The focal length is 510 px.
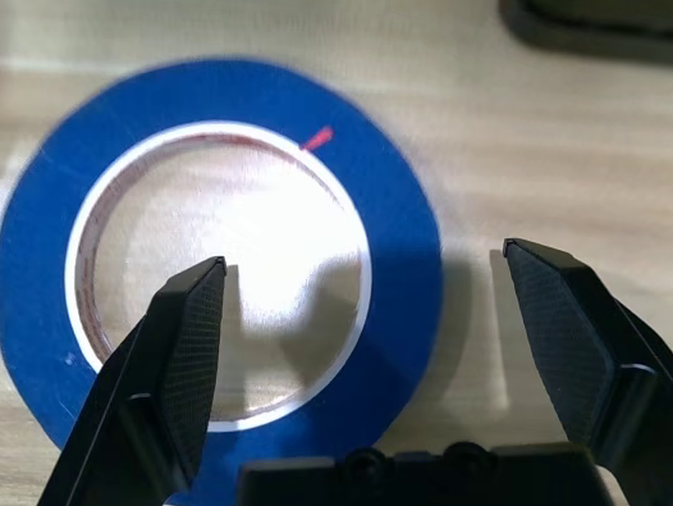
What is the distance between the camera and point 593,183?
171 millimetres

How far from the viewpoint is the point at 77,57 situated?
165mm

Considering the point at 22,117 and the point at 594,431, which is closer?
the point at 594,431

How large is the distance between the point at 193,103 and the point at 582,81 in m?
0.136

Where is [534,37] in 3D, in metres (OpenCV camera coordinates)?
(0.072, -0.078, 0.178)

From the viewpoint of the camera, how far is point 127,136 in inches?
6.23

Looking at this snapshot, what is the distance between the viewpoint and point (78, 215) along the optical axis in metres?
0.155

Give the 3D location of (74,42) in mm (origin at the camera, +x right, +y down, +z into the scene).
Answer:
(-87, -70, 165)

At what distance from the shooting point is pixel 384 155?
160 mm

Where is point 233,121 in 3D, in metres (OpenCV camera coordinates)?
(-0.033, -0.042, 0.159)

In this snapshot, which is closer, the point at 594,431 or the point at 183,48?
the point at 594,431

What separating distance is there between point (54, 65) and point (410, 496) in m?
0.171

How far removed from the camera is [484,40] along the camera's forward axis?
17.9 cm

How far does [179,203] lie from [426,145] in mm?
85

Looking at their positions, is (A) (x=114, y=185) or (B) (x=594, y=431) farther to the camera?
(A) (x=114, y=185)

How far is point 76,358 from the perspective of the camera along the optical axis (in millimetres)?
150

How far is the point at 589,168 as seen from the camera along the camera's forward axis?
0.566 feet

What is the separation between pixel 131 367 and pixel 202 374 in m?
0.023

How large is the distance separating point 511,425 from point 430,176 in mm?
85

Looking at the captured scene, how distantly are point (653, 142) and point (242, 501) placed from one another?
17.9 centimetres

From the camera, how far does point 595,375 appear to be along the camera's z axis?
8.6cm
